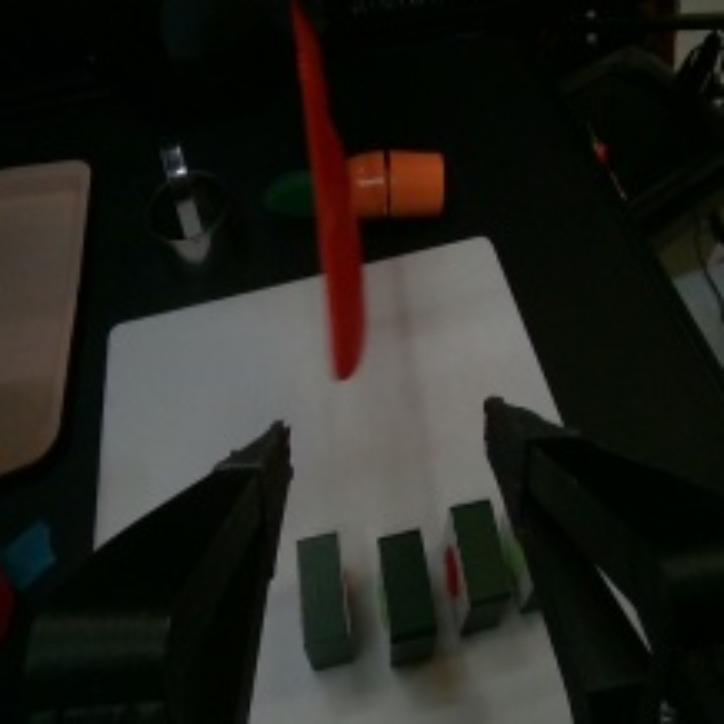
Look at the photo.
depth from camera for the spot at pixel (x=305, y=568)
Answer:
~228 millimeters
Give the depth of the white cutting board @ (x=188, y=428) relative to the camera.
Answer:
~295 millimeters
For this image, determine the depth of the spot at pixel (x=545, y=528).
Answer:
~119 millimeters
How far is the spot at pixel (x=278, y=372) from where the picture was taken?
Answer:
~310 millimeters
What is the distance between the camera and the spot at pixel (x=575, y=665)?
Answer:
~102 millimeters
